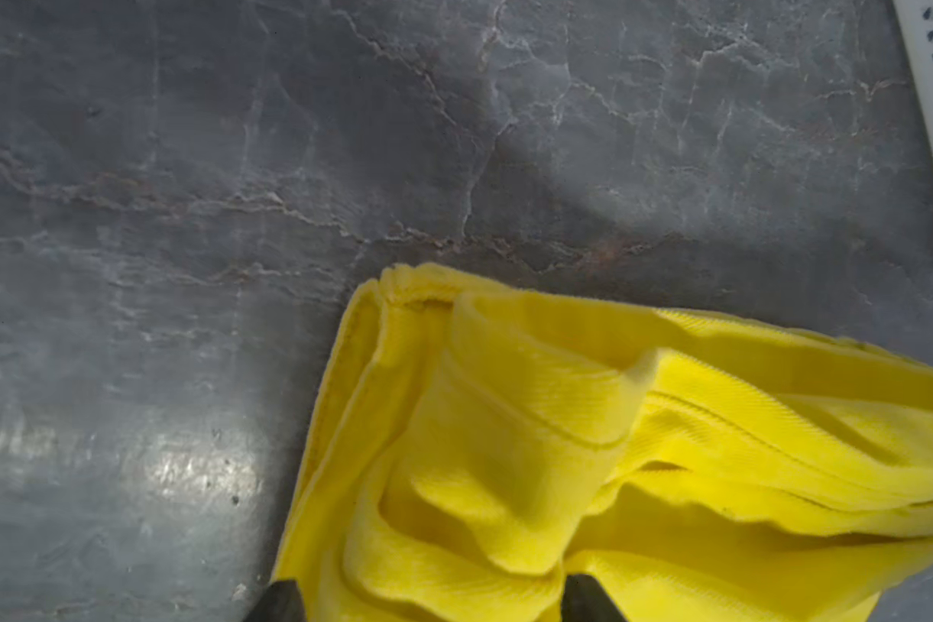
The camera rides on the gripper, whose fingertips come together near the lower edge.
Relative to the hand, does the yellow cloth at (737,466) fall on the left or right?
Right
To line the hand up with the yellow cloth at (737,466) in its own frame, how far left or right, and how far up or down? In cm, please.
Right 10.9 cm, down 3.3 cm
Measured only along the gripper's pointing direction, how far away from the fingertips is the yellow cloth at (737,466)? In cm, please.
7.3 cm
